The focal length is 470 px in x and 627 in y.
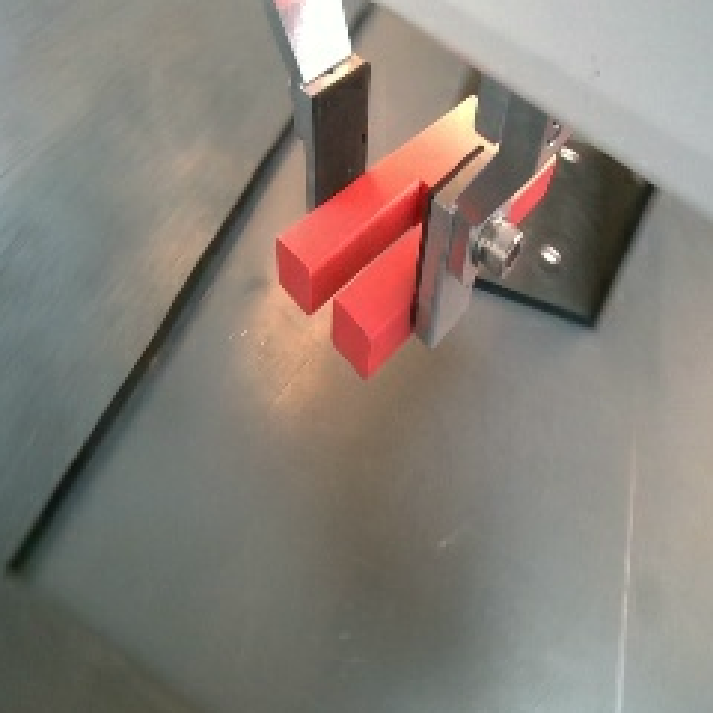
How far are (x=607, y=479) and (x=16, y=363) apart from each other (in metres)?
0.280

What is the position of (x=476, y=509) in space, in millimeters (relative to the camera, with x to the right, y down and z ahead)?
(56, 53, 215)

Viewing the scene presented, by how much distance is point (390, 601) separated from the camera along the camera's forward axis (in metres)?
0.198

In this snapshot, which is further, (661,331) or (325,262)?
(661,331)

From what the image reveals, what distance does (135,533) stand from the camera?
21.6cm

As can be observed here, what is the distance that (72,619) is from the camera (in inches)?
7.84

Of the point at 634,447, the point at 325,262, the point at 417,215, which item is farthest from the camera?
the point at 634,447

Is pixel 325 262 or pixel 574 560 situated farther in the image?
pixel 574 560

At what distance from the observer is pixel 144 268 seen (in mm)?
257

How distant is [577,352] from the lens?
0.252 meters

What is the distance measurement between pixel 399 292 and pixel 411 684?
0.399 ft

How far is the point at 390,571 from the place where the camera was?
0.204 m

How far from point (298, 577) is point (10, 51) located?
0.798ft

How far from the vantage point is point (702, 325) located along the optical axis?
0.257m

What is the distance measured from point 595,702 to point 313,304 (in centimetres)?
15.8

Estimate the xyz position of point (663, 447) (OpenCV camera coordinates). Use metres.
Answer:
(0.150, 0.033, 0.225)

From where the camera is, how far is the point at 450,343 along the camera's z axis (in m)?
0.258

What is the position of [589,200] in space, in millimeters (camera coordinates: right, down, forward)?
(148, -74, 293)

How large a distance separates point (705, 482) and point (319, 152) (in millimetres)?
210

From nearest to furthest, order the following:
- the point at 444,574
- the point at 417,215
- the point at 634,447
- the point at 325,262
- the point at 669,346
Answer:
the point at 325,262
the point at 417,215
the point at 444,574
the point at 634,447
the point at 669,346

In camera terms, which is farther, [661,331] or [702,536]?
[661,331]

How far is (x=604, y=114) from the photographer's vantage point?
0.207 feet

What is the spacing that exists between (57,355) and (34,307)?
20 millimetres
